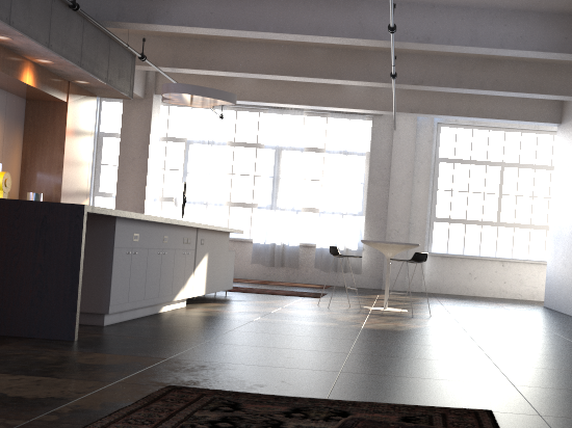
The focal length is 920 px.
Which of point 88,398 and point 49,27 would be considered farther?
point 49,27

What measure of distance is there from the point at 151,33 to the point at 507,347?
8881mm

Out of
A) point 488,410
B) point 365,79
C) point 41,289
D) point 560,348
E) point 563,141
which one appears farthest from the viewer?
point 563,141

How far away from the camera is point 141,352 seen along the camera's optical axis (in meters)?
6.18

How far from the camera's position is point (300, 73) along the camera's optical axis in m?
14.7

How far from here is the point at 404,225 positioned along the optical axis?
19865 millimetres

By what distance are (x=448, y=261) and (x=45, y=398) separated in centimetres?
1639

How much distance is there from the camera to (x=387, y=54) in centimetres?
1458

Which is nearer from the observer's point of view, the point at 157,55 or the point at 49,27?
the point at 49,27

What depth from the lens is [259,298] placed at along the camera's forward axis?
43.6 feet

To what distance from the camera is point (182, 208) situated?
18.1m

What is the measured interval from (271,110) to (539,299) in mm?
7195

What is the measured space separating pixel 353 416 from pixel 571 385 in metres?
2.29

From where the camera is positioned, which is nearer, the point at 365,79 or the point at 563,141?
the point at 365,79

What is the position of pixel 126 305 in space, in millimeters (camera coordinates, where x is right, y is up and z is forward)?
(-1385, -809, 8212)

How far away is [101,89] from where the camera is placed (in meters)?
12.9

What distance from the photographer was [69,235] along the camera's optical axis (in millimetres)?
6649

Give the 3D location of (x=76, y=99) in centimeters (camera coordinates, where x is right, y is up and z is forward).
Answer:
(-277, 152, 1272)

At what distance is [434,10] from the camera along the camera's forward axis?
11.6m

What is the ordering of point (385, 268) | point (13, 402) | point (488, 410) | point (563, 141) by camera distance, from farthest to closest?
point (385, 268), point (563, 141), point (488, 410), point (13, 402)

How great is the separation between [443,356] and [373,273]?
1295cm

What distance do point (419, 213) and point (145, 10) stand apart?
9514 mm

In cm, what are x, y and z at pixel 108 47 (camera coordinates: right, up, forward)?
(-228, 216, 1237)
